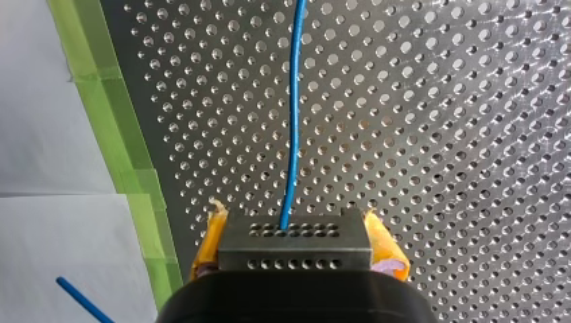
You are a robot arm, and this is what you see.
The point at 310,65 lies at roughly 13.8 inches from the camera.
Looking at the point at 96,283 and the point at 538,26, the camera sits closer to the point at 538,26.
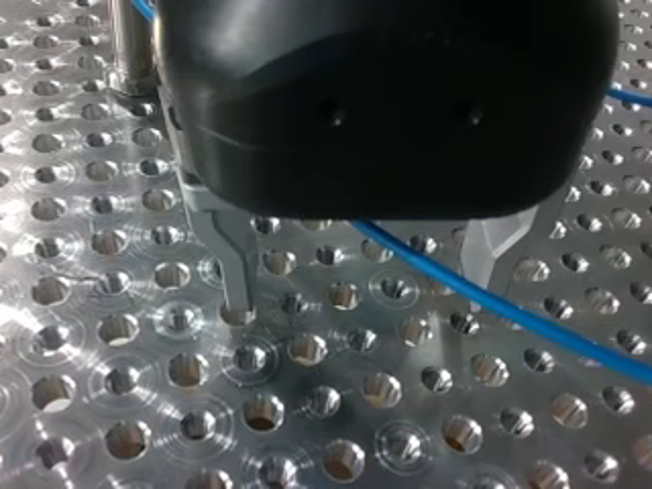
The point at 530,263 lies at roughly 7.1 inches from the camera.
Looking at the point at 612,426 and the point at 512,288, the camera sits closer to the point at 612,426.
